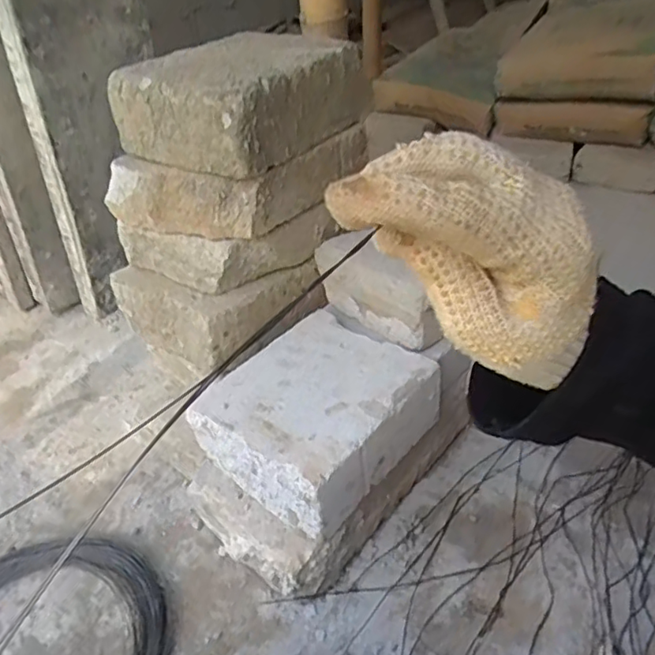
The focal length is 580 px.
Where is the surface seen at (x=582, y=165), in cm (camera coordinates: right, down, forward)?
(57.0, -36.3, 130.7)

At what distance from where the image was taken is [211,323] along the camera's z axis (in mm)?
713

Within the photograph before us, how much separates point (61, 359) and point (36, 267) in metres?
0.20

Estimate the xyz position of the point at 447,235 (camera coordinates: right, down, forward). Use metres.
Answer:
(0.044, -0.033, 0.212)

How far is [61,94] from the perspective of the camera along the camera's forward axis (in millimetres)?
956

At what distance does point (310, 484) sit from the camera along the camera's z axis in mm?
581

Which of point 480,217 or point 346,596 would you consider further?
point 346,596

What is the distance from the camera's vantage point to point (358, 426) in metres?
0.63

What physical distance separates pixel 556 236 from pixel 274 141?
1.650 ft

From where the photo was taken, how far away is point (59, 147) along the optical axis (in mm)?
982

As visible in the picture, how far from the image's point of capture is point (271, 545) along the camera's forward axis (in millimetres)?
642

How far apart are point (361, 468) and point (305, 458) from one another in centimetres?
6.8

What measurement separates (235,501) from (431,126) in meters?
1.32

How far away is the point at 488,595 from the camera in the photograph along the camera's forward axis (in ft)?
2.16

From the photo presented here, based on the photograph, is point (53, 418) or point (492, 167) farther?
point (53, 418)

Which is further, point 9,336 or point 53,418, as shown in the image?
point 9,336

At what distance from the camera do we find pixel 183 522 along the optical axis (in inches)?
31.06

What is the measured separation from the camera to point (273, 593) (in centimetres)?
68.3

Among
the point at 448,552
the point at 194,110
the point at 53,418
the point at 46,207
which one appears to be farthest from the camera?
the point at 46,207

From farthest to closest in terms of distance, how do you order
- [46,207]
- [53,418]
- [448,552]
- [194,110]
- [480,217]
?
[46,207]
[53,418]
[448,552]
[194,110]
[480,217]

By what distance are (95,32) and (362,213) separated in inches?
37.88

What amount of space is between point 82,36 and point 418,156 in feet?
3.10

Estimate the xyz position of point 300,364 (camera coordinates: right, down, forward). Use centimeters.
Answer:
(-3.4, 4.6, 71.8)
